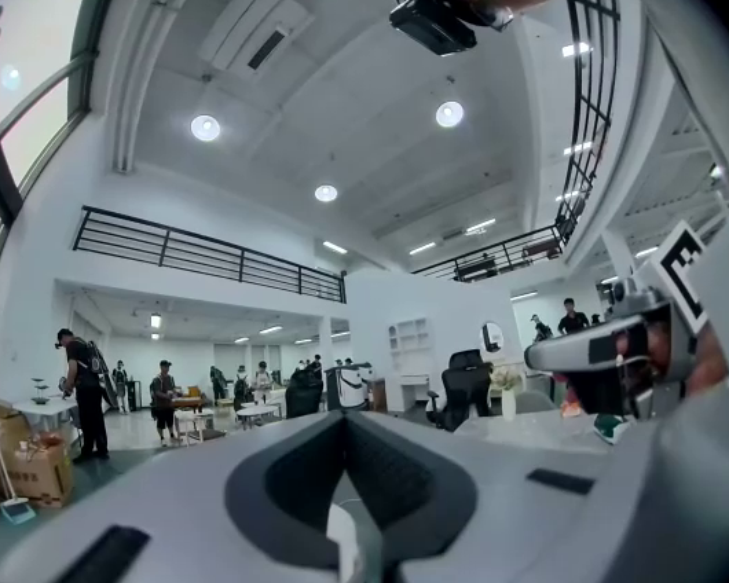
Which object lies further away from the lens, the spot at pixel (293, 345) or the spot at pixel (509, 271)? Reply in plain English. Of the two, the spot at pixel (293, 345) and the spot at pixel (509, 271), the farther is the spot at pixel (293, 345).
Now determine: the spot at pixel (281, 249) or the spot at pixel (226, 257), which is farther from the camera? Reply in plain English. Comparing how far the spot at pixel (281, 249) and the spot at pixel (226, 257) are from the camera, the farther is the spot at pixel (281, 249).
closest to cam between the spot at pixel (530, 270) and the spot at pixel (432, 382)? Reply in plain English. In this photo, of the spot at pixel (530, 270) and the spot at pixel (432, 382), the one closer to the camera is the spot at pixel (432, 382).
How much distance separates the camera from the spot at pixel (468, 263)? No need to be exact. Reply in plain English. The depth at the spot at pixel (468, 263) is 587cm.
